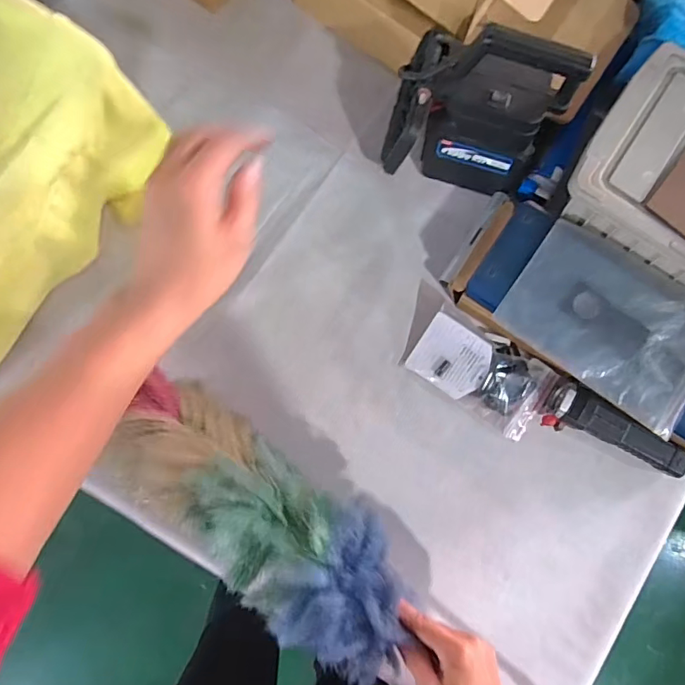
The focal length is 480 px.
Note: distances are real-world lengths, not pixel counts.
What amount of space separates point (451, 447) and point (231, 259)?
0.329m

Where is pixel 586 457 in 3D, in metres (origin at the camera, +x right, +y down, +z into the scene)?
(0.288, 0.136, 0.521)

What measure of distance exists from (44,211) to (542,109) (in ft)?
1.572

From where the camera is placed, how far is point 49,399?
0.277 metres

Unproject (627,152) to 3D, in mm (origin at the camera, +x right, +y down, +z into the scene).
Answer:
(287, -189, 465)

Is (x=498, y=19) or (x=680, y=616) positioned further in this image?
(x=680, y=616)

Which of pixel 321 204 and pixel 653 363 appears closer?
pixel 653 363

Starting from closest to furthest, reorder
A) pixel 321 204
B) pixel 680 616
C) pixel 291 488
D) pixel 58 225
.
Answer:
pixel 291 488 → pixel 58 225 → pixel 321 204 → pixel 680 616

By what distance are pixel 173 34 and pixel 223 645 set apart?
0.772 m

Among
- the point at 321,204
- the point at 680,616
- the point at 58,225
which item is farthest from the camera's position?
the point at 680,616

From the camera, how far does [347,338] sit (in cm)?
55.9

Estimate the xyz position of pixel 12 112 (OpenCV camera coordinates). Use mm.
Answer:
(-296, -206, 513)

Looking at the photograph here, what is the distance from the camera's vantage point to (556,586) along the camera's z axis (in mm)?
489

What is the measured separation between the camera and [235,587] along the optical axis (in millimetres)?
434

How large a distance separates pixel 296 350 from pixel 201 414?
0.128 m

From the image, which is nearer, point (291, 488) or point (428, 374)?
point (291, 488)

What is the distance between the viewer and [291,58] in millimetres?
634

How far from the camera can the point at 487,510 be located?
512mm

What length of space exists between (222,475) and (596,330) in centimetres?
38.8

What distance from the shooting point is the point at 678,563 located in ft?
3.846

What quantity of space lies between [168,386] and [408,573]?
31.2 cm

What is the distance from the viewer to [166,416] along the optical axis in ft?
1.494

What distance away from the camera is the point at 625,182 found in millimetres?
457
